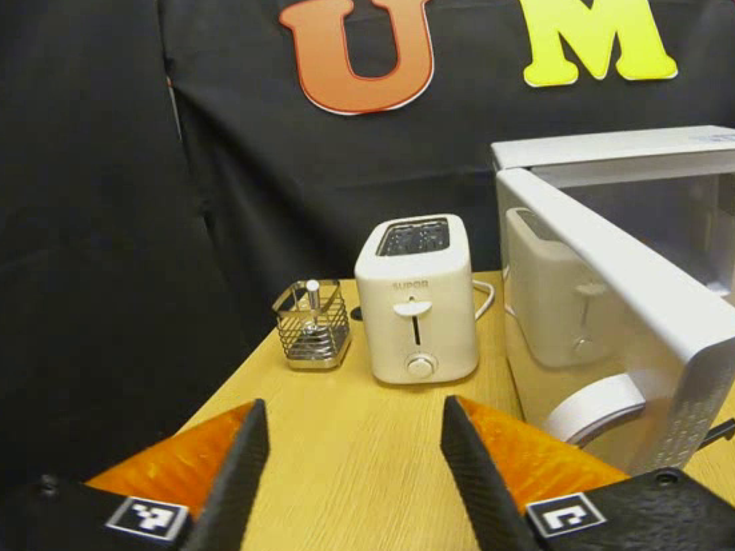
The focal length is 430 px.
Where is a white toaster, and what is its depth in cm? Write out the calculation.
Location: (412, 262)
Edge pixels: (360, 307), (472, 294)
Size in pixels = sqrt((472 - 360)^2 + (307 - 294)^2) = 113 px
True size: about 10.9 cm
Distance from the camera = focal length * true size / size in pixels = 430 * 10.9 / 113 = 41.5 cm
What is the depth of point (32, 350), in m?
0.514
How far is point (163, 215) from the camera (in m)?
0.736
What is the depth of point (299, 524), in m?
0.245
